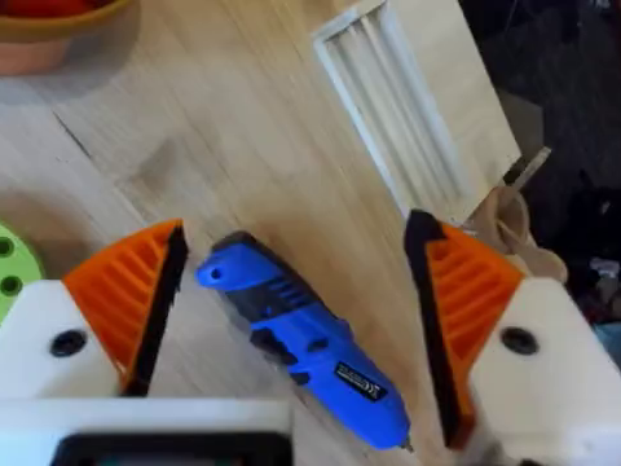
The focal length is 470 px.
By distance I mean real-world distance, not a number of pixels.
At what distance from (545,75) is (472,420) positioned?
2557 millimetres

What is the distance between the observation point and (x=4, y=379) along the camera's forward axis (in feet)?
0.329

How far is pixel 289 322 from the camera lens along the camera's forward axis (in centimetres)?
29.3

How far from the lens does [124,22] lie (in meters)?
0.285

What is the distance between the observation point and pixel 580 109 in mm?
2467

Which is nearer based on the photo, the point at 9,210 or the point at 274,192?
the point at 9,210

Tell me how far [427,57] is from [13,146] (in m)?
0.296

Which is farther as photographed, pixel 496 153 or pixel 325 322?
pixel 496 153

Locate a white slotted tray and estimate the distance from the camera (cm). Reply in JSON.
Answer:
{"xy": [393, 104], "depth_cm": 37.9}

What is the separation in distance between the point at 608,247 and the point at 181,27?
7.403ft

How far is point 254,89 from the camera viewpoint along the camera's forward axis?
13.26 inches

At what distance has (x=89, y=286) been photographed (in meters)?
0.133

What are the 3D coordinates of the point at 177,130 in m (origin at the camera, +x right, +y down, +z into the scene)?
(-0.085, -0.066, 0.298)

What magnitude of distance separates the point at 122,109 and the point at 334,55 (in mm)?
173

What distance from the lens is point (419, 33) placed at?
37.3 centimetres

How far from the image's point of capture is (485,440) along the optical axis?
100 millimetres

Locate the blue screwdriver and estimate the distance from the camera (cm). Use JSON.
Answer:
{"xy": [303, 342], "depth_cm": 29.9}

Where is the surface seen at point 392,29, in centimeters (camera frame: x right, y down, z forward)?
(6.1, -15.2, 35.5)

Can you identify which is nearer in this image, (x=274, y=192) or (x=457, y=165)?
(x=274, y=192)
